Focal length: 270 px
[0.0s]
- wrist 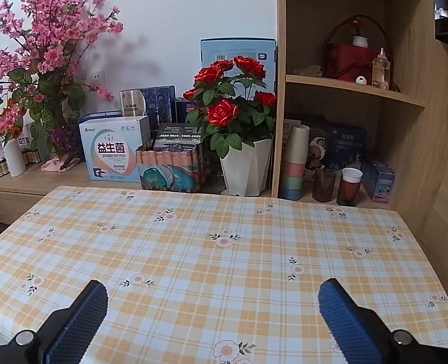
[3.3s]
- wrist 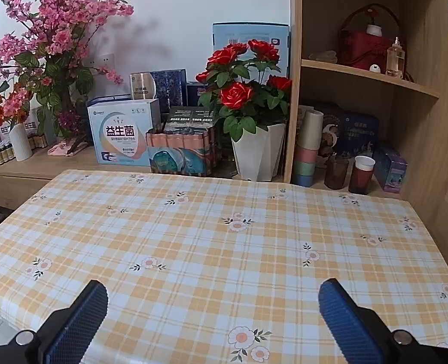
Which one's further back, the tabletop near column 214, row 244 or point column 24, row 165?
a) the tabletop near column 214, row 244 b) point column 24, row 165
b) point column 24, row 165

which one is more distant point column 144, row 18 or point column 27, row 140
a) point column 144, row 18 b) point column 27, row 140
b) point column 27, row 140

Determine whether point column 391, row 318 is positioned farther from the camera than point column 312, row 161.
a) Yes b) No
b) No

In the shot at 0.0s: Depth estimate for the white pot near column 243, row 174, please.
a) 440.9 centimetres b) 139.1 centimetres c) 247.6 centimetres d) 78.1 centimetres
d) 78.1 centimetres

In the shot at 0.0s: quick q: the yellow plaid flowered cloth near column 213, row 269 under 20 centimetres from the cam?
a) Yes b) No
b) No

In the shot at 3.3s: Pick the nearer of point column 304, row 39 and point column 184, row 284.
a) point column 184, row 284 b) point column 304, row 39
a) point column 184, row 284

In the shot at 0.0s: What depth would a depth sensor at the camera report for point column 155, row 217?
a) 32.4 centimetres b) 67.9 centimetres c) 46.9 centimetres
b) 67.9 centimetres

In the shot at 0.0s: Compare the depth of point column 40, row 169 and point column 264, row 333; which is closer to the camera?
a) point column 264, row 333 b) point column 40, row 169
a) point column 264, row 333

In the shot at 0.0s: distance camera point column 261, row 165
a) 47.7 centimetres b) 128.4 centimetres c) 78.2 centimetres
c) 78.2 centimetres

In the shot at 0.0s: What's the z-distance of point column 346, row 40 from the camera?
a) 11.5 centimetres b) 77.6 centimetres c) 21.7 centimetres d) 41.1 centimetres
b) 77.6 centimetres

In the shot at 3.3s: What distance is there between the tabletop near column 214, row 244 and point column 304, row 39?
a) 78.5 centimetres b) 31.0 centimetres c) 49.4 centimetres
a) 78.5 centimetres

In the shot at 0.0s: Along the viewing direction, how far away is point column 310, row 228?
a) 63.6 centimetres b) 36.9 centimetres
a) 63.6 centimetres

